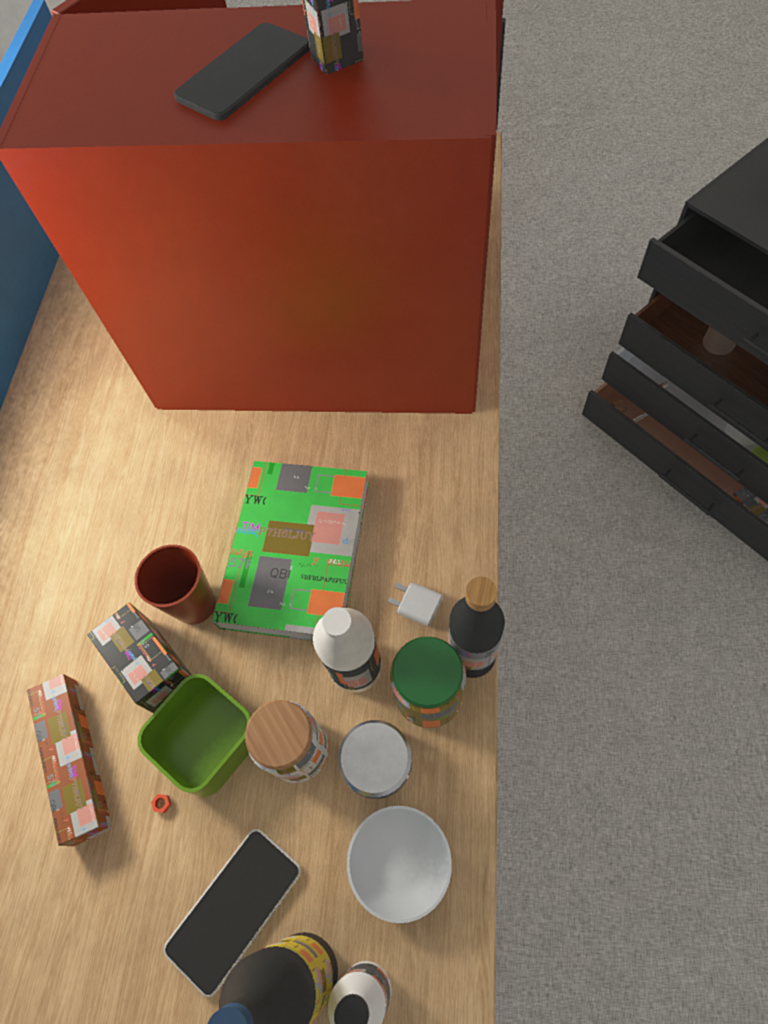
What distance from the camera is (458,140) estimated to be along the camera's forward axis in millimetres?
658

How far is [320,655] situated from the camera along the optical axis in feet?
2.533

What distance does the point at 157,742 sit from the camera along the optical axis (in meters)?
0.869

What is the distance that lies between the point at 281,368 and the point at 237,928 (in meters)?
0.687

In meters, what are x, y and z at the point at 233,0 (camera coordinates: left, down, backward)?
(0.642, -2.180, -3.018)

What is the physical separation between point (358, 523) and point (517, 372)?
123.5 centimetres

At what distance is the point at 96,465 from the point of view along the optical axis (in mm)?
1060

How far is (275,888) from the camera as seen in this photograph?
78.4 centimetres

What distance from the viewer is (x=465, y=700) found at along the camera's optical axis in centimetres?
86.8

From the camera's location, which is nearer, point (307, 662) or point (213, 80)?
point (213, 80)

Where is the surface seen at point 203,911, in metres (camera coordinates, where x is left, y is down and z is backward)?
(0.198, 0.439, -0.778)

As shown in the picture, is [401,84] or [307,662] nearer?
[401,84]

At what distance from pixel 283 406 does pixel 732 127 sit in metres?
2.258

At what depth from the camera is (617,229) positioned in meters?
2.271

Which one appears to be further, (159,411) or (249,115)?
(159,411)

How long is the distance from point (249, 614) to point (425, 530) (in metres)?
0.262

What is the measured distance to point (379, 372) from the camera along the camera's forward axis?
3.211 ft
